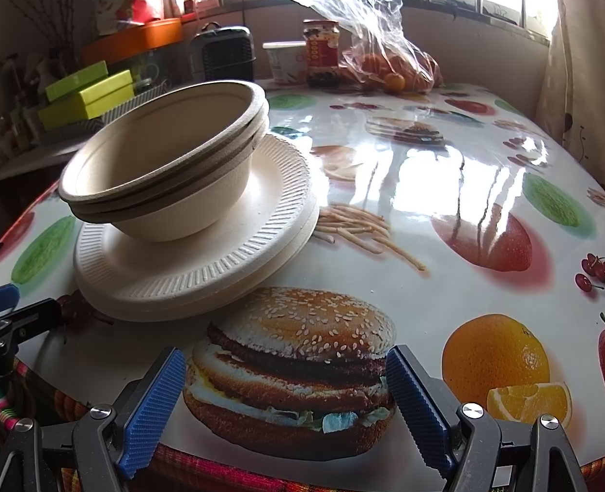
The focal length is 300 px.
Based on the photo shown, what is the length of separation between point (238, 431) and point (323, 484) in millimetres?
39

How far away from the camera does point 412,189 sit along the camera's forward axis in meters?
0.220

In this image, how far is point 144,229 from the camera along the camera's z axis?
137mm

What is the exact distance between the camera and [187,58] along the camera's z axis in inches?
28.63

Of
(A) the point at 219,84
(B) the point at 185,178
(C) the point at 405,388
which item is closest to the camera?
(C) the point at 405,388

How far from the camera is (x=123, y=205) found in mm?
108

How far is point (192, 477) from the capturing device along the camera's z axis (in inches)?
3.39

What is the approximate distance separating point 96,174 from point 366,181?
197 mm

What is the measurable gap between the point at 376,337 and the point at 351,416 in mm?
39

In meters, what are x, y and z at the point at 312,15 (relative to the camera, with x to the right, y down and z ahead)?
(0.036, -0.606, 0.611)

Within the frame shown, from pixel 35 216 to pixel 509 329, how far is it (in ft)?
1.477

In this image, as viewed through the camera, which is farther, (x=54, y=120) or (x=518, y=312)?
(x=54, y=120)

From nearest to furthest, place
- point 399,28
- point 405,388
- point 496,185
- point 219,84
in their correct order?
point 405,388, point 219,84, point 496,185, point 399,28

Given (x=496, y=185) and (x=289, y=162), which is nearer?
(x=289, y=162)

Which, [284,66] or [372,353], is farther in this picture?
[284,66]

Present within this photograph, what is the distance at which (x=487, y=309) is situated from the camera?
135 millimetres

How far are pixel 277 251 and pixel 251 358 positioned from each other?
51mm

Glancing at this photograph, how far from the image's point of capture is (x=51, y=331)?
0.134 m

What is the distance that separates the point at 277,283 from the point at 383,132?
24.0 cm

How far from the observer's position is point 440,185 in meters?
0.226

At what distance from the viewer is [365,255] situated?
168 mm

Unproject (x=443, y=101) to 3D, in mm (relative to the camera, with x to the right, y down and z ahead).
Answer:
(257, -264, 452)

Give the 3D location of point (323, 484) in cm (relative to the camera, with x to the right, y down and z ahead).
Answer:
(0.9, 8.5, 8.2)
